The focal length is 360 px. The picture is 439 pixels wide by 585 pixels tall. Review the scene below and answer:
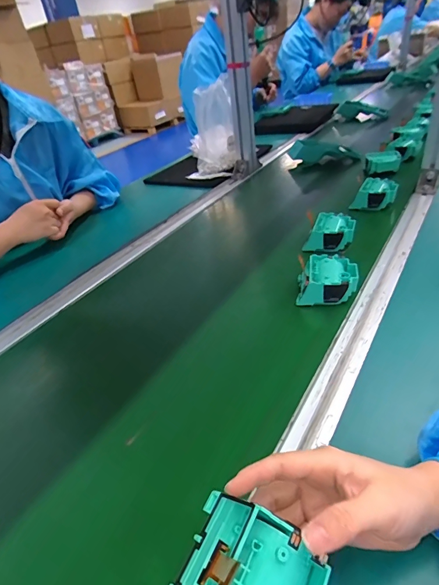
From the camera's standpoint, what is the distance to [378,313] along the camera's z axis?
47.0 centimetres

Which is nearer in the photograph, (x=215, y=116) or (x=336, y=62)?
(x=215, y=116)

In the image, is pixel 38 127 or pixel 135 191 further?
pixel 135 191

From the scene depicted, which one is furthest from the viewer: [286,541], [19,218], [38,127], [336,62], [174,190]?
[336,62]

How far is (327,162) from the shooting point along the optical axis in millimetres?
1019

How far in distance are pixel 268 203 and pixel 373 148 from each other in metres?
0.45

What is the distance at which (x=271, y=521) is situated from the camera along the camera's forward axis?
20.8 cm

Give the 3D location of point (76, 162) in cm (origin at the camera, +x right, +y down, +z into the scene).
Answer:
(-34.8, -31.7, 88.3)

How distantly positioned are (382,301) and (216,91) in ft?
2.36

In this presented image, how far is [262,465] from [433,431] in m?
0.15

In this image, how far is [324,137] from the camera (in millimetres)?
1303

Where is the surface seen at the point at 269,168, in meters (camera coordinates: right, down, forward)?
(0.142, -0.353, 1.037)

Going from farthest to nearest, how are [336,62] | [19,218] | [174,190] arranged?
[336,62] → [174,190] → [19,218]

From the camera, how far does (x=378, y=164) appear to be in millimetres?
853

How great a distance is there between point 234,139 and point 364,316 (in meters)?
0.68

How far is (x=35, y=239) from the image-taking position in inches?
28.50

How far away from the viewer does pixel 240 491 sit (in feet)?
0.73

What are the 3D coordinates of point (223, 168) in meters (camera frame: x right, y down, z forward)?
(0.010, -0.340, 0.996)

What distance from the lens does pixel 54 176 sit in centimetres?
83.3

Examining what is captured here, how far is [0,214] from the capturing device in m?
0.75

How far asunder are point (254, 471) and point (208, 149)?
3.127 ft

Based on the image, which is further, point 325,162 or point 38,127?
point 325,162

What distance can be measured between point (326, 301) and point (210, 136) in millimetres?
717
